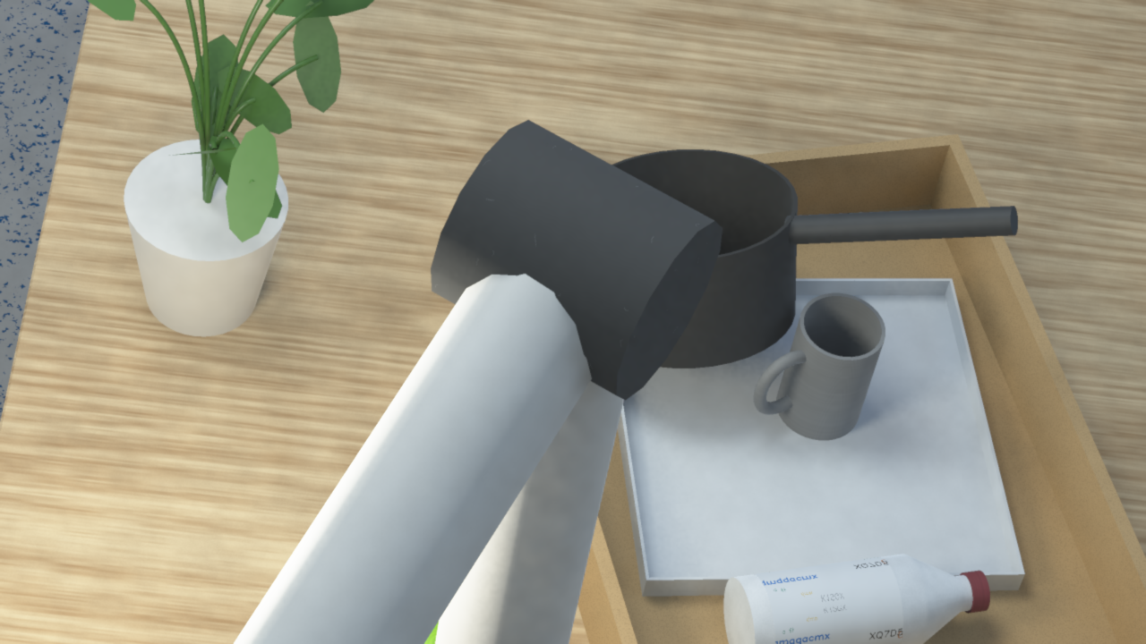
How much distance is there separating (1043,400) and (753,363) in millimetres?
225

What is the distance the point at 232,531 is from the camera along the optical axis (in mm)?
2169

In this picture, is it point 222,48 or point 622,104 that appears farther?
point 622,104

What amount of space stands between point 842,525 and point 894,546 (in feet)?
0.139

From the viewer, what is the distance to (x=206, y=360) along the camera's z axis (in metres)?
2.266

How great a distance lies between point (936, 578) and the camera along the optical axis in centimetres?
214.6

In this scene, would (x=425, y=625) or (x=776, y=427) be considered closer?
(x=425, y=625)

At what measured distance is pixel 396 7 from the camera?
99.88 inches

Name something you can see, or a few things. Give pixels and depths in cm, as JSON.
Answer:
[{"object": "bottle", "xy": [850, 603], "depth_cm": 211.5}]

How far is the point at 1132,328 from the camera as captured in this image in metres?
2.411

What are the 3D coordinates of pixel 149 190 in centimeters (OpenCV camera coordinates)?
(-31.5, -9.8, 222.3)

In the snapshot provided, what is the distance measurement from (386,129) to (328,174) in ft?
0.236

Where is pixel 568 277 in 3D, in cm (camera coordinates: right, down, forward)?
(-0.2, -2.2, 146.7)

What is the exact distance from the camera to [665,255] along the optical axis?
146.0 cm

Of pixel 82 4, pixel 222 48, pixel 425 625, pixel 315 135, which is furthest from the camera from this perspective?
pixel 82 4

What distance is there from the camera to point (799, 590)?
211.2 cm

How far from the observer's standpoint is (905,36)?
2.596 metres

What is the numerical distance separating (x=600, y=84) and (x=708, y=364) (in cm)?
37.7
